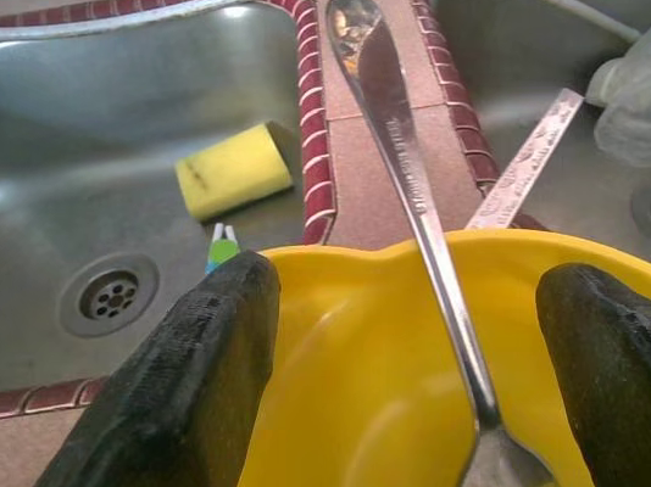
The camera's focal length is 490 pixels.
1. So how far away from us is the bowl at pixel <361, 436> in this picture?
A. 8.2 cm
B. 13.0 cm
B
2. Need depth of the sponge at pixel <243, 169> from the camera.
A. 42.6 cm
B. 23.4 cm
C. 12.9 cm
A
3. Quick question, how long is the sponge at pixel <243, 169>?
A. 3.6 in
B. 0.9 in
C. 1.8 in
A
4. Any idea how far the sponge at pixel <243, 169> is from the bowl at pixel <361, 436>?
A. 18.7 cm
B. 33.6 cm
B
